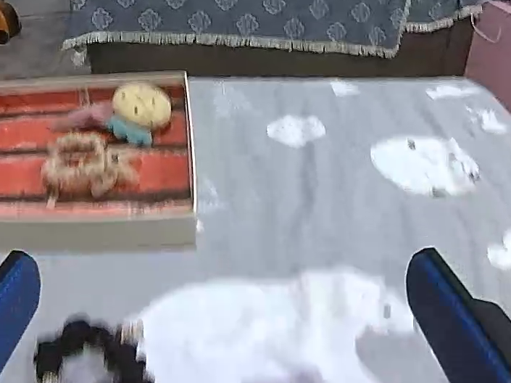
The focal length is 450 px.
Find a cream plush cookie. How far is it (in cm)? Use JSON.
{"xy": [140, 104], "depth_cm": 44.3}
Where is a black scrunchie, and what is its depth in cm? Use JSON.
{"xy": [80, 334], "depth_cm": 23.4}
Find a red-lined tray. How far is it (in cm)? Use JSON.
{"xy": [156, 219], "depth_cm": 30.7}
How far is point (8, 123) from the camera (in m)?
0.481
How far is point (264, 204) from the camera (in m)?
0.366
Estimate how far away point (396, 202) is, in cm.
36.0
